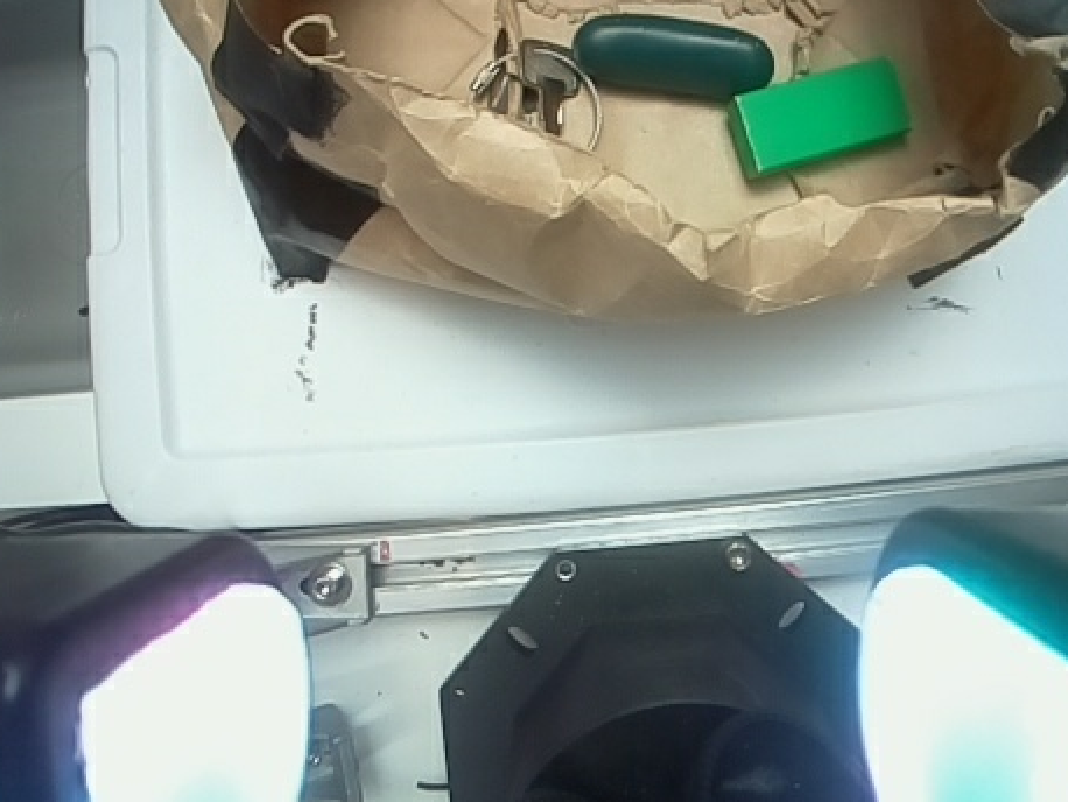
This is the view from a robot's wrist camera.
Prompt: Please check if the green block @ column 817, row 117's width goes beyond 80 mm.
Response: no

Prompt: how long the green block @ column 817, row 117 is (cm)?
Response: My estimate is 6.4 cm.

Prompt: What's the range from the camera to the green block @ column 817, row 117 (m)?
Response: Maybe 0.276 m.

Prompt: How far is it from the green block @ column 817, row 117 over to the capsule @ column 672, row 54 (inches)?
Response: It's about 2.2 in.

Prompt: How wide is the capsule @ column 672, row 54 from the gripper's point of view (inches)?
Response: It's about 1.1 in across.

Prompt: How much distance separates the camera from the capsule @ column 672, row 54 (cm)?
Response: About 27.9 cm from the camera.

